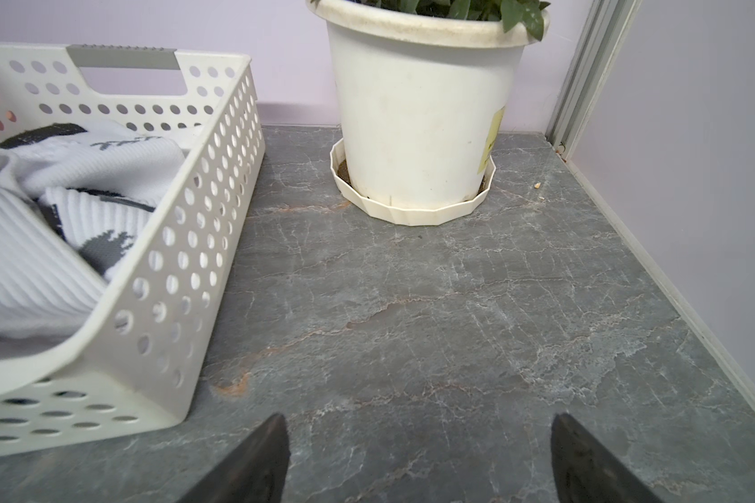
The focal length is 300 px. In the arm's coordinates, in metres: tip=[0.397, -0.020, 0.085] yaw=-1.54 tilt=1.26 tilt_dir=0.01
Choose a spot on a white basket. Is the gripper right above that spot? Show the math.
White basket: pixel (111, 384)
Spot straight below the gripper: (410, 488)
Offset right in the picture ~ -0.118 m
Offset up in the picture ~ 0.018 m
Picture right, in the arm's axes = (cos(yaw), sin(yaw)) = (cos(-1.54), sin(-1.54)) = (0.031, -1.000)
Picture up, in the arm's axes = (-sin(yaw), cos(yaw)) = (1.000, 0.031)
Move = offset right * picture right + offset up * picture up = -0.118 * (0.031, -1.000) + 0.018 * (1.000, 0.031) = (0.014, 0.119) m
New position = tip + move = (0.397, -0.020) + (0.014, 0.119) = (0.411, 0.099) m
Distance to move = sqrt(0.014**2 + 0.119**2) = 0.120 m
Lined up (within 0.02 m)? 0.120 >= 0.02, so no
